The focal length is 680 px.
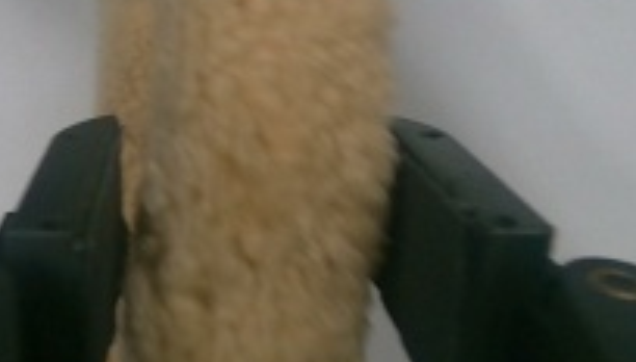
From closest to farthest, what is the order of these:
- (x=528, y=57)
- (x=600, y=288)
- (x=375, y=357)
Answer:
(x=600, y=288) → (x=375, y=357) → (x=528, y=57)

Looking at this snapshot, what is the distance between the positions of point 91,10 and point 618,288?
0.185 m

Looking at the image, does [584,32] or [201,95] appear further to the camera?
[584,32]

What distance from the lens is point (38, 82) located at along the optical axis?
205mm

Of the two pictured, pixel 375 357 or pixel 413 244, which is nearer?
pixel 413 244

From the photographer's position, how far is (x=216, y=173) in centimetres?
8.2

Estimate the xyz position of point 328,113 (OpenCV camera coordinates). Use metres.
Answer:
(0.001, -0.009, 0.087)

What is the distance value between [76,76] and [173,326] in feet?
0.490

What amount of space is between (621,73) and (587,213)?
0.048m

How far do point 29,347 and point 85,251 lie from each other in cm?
1.3

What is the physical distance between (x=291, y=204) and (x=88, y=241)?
2.5 cm

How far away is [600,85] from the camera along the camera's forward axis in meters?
0.228

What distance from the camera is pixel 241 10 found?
0.285ft

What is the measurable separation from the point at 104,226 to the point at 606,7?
0.206m

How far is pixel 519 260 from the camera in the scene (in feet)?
0.255

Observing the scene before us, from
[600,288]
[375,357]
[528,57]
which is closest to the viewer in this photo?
[600,288]

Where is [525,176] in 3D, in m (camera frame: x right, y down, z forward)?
(0.060, -0.002, 0.218)

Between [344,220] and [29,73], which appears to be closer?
[344,220]

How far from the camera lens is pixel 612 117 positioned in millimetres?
226

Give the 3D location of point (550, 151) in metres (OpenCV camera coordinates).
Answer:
(0.068, -0.010, 0.221)

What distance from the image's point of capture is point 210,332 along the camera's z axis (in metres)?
0.080

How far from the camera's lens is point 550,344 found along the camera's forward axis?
75 mm

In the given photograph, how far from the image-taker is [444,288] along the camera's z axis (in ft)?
0.269
